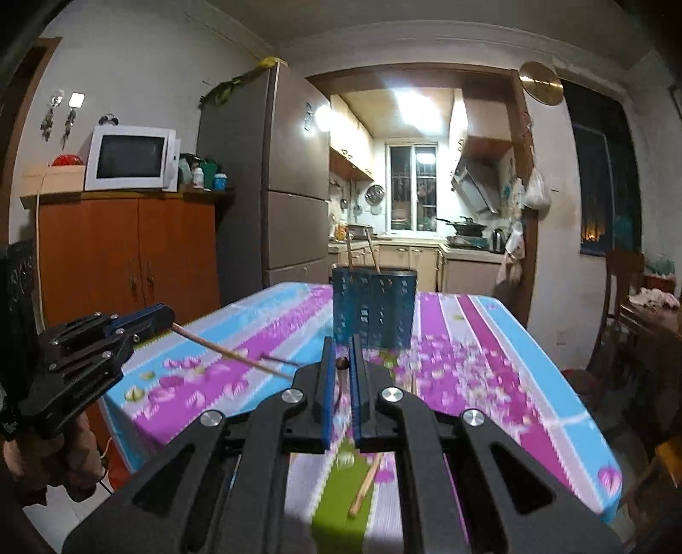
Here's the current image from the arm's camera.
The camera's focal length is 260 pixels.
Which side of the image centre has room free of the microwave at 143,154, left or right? right
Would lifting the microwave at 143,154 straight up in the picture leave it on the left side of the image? yes
